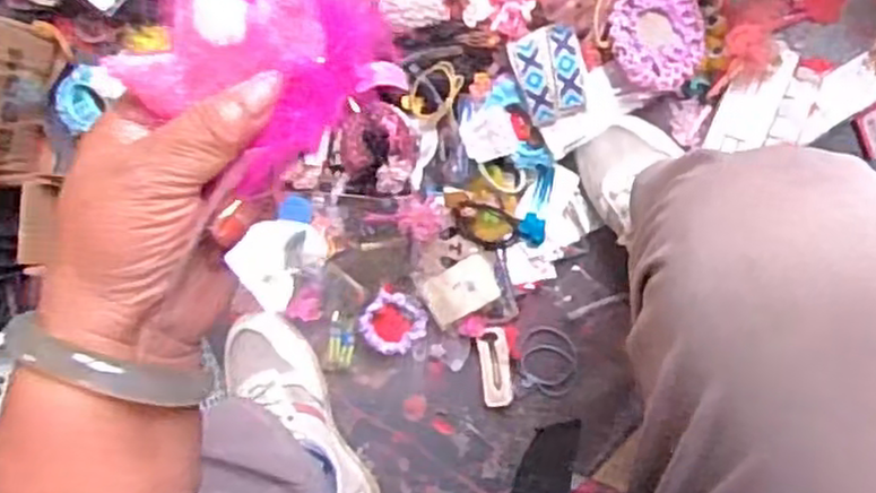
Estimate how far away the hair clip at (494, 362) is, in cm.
78.6
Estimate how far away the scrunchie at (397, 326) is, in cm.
78.7
